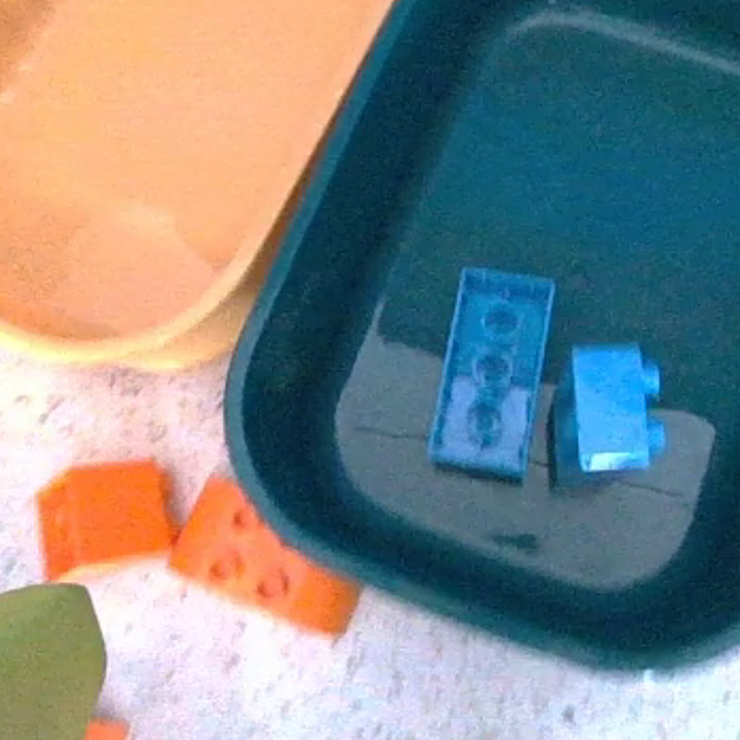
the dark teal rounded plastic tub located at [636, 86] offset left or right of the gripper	5.2 centimetres to the right.
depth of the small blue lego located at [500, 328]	27.7 centimetres.
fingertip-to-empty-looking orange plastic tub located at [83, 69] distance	31.5 centimetres.
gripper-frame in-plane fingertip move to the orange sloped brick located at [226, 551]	8.6 centimetres to the left / 10.7 centimetres down.
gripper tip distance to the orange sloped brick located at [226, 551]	19.0 centimetres.
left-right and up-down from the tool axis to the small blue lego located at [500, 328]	0.1 centimetres to the left / 5.4 centimetres down.
